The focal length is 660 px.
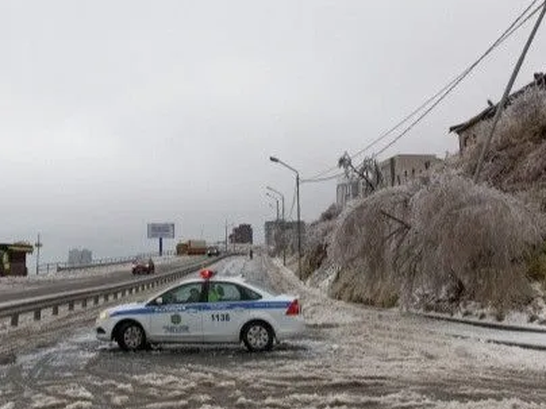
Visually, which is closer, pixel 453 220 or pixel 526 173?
pixel 453 220

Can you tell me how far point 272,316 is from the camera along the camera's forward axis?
14089 millimetres

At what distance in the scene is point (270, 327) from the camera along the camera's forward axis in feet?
46.0

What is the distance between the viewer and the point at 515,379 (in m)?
10.8

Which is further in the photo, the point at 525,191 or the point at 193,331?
the point at 525,191

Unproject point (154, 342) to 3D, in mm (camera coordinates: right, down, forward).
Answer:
(-2589, 3007, 14349)

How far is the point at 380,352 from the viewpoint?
536 inches

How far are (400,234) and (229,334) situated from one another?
910 cm

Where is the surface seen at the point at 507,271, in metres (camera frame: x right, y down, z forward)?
(6.38, 1.83, 18.81)

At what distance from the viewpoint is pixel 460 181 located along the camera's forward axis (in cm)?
1988

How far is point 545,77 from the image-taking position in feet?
156

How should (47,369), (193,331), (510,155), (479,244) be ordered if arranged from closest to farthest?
(47,369) < (193,331) < (479,244) < (510,155)

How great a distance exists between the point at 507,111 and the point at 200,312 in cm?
2164

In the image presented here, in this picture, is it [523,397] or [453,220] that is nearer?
[523,397]

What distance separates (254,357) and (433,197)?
28.5ft

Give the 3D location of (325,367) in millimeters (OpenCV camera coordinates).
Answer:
(879, 2820, 11657)

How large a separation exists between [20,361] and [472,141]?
1675 inches

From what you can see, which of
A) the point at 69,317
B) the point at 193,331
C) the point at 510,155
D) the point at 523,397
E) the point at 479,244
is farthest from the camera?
the point at 510,155

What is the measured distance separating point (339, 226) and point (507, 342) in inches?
321

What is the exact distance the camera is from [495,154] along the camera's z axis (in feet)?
97.4

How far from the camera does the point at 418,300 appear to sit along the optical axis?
22641 millimetres

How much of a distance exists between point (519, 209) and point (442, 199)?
2.22m

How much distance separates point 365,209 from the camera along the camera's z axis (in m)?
21.8
